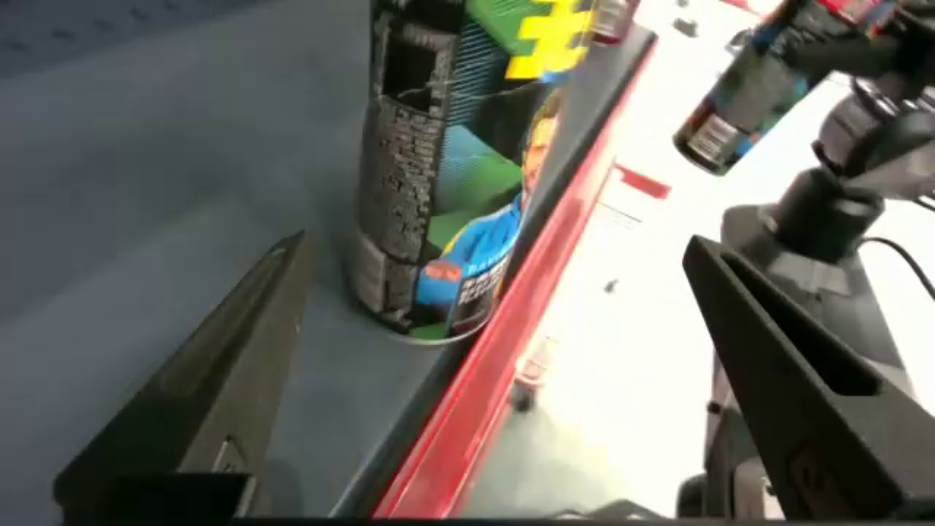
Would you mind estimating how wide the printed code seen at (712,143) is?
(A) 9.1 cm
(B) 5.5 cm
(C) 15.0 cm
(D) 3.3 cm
D
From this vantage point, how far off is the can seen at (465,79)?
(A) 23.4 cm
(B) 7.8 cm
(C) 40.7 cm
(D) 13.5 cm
D
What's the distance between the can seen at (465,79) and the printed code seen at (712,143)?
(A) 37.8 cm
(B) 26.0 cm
A
